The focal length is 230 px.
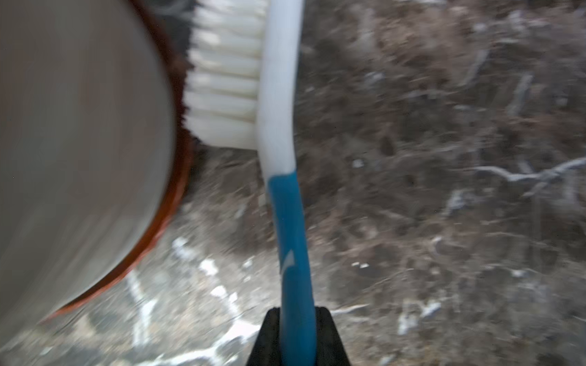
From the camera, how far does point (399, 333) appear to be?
19.5 cm

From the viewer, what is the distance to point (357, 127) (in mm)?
191

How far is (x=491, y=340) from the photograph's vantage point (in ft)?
0.693

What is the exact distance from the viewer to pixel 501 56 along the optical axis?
8.50 inches

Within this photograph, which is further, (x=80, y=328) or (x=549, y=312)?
(x=549, y=312)

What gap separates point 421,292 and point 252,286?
14.5 centimetres

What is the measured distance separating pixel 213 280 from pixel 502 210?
26.2 cm

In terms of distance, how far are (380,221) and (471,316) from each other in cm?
12.2

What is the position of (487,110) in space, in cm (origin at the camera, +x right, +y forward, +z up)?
(18.0, 21.3, 6.3)

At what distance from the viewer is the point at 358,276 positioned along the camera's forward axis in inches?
7.46

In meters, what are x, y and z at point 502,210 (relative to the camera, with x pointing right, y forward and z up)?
(0.197, 0.215, -0.024)

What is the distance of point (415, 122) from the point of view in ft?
0.657

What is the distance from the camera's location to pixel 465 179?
0.208 m

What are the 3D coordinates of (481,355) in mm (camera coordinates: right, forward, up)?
(173, 209, -147)

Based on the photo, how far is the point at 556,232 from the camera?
0.226 m

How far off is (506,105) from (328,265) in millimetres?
219

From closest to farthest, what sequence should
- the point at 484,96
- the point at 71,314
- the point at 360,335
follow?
the point at 71,314
the point at 360,335
the point at 484,96

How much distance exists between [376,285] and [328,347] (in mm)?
148

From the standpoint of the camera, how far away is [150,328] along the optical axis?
0.163 meters

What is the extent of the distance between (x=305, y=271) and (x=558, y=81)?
0.326 metres

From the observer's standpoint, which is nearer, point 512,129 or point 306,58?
point 306,58

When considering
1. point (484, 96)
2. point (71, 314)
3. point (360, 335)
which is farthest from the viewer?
point (484, 96)

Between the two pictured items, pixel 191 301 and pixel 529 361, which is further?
pixel 529 361
